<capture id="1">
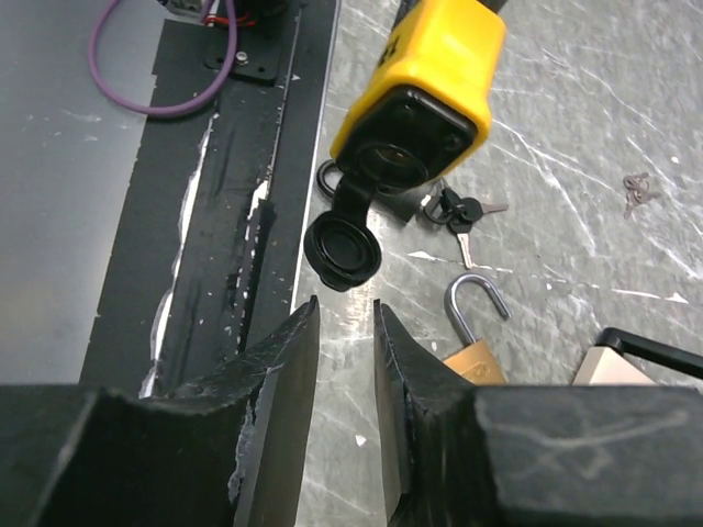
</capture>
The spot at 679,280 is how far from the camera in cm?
48.1
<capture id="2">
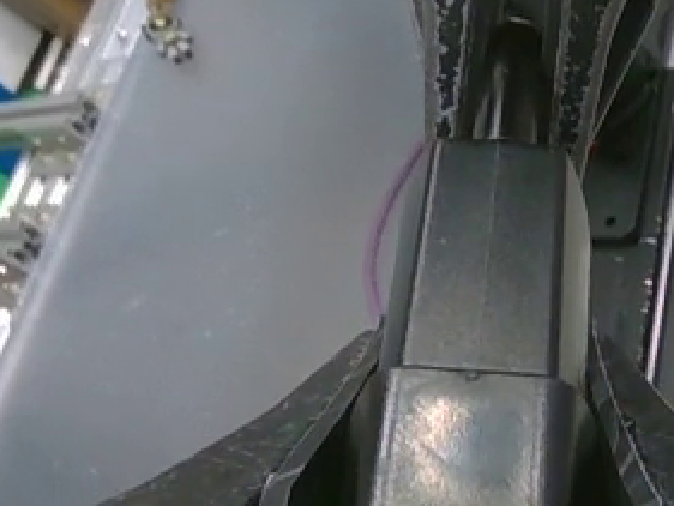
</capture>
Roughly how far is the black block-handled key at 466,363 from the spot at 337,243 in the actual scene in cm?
51.1
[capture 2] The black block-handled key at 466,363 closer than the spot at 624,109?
Yes.
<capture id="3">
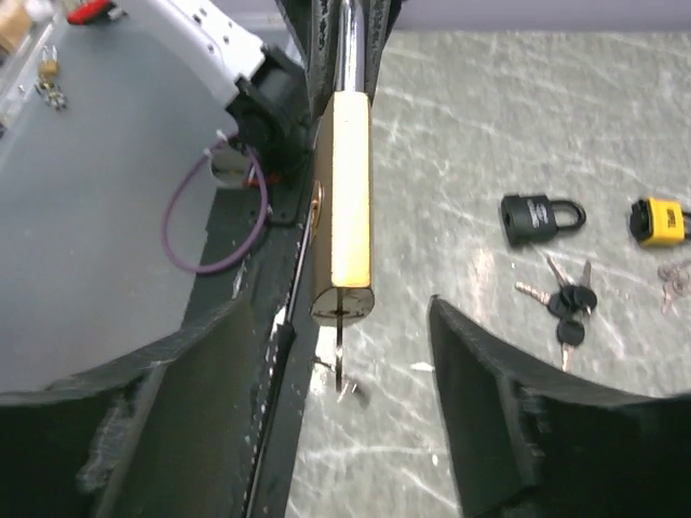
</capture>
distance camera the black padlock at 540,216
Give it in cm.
46.5
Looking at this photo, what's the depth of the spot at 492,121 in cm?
55.8
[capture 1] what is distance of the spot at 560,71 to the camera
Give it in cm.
52.1
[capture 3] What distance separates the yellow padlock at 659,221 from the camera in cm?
44.4
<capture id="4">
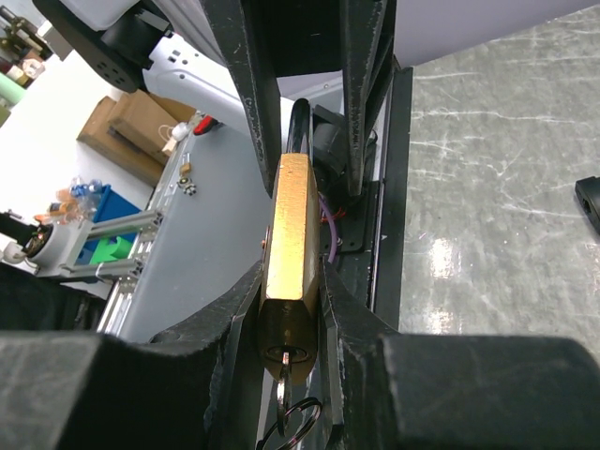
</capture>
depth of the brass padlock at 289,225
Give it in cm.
9.9
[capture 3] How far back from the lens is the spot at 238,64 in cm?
41.7
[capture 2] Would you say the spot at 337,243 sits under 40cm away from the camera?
No.
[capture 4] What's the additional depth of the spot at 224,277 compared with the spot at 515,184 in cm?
17.8
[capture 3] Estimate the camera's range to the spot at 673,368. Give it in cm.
41.0
